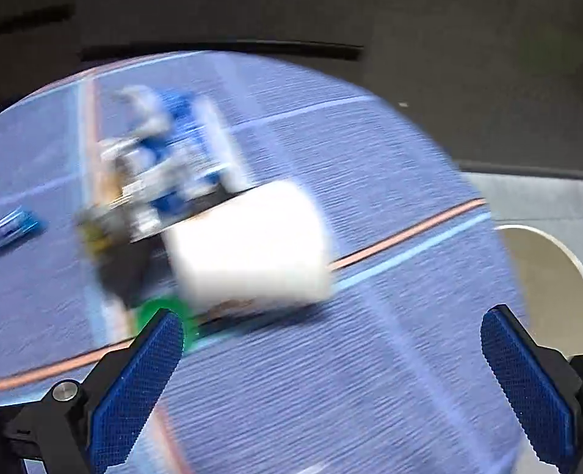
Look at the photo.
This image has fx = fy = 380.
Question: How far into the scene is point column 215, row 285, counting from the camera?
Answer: Approx. 181 millimeters

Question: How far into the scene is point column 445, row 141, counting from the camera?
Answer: Approx. 1013 millimeters

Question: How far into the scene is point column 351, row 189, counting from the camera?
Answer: Approx. 283 millimeters

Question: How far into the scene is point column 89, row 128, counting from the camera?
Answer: Approx. 302 millimeters

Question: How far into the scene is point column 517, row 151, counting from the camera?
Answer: Approx. 1053 millimeters

